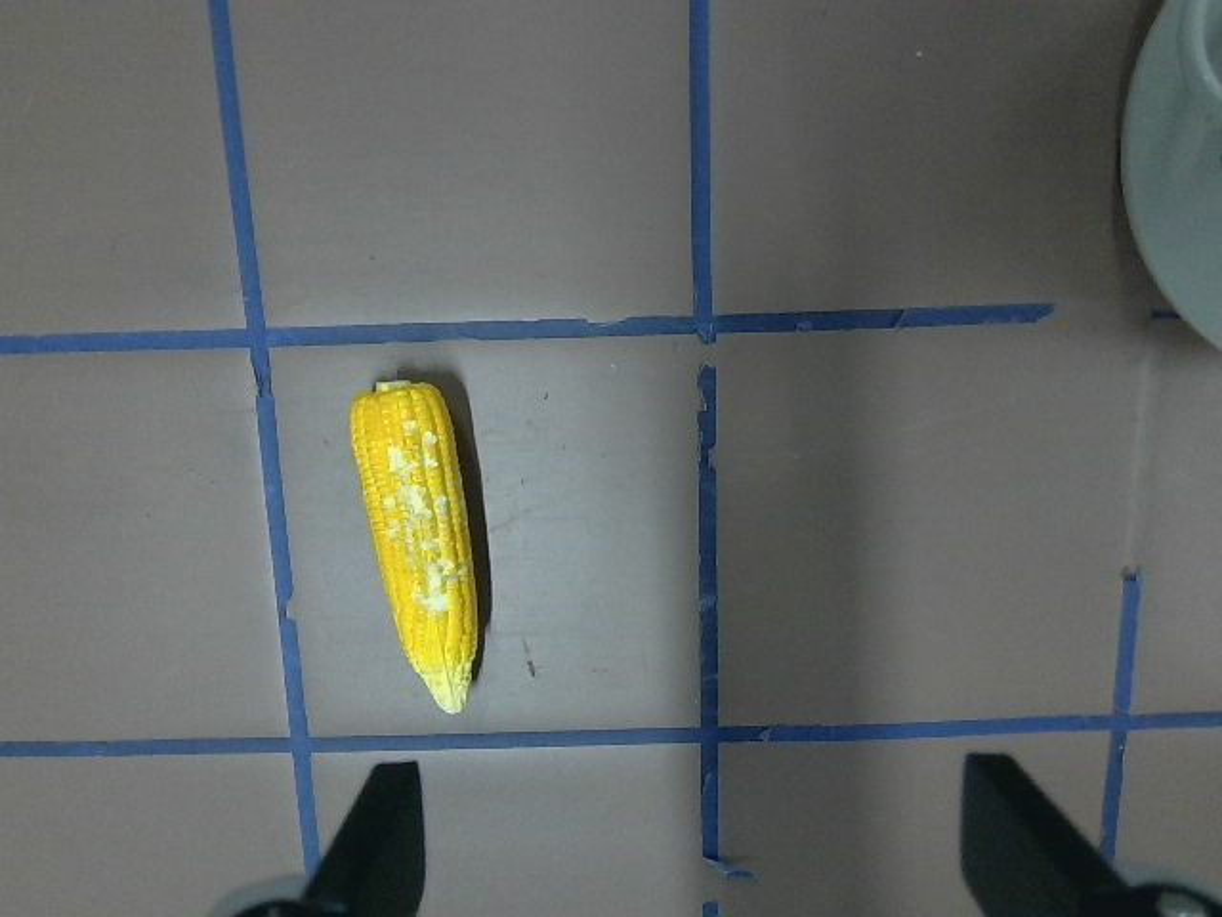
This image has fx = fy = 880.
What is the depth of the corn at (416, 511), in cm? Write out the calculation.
True size ≈ 18.7 cm
Endpoints: (391, 382), (457, 712)
Size in pixels = √((457 − 391)² + (712 − 382)²) = 337 px
Distance from the camera = focal length × true size / size in pixels = 880 × 18.7 / 337 = 48.8 cm
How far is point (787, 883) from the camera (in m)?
0.540
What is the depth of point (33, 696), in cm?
51.7
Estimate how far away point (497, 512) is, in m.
0.494
